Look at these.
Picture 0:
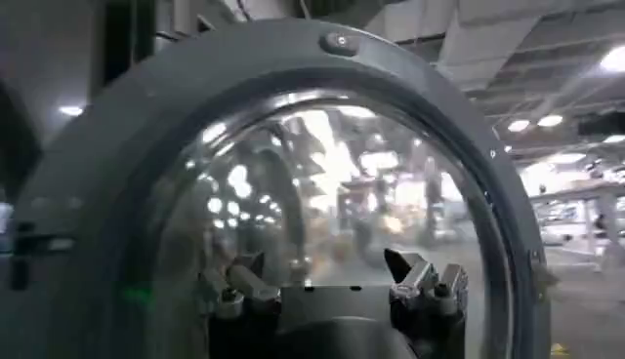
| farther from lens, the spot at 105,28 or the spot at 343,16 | The spot at 343,16. |
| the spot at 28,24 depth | 27.1 cm. |
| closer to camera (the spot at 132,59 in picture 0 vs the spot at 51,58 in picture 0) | The spot at 51,58 in picture 0. |
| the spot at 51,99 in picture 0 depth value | 29.1 cm. |
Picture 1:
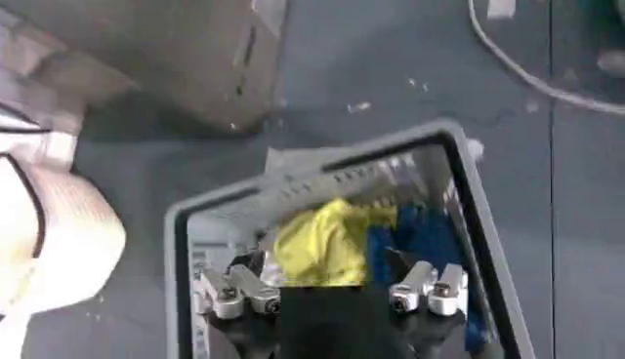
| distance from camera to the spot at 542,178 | 42.8 cm. |
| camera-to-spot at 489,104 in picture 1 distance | 46.9 cm. |
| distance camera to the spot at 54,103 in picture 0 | 29.3 cm. |
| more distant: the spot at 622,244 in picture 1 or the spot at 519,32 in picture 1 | The spot at 519,32 in picture 1. |
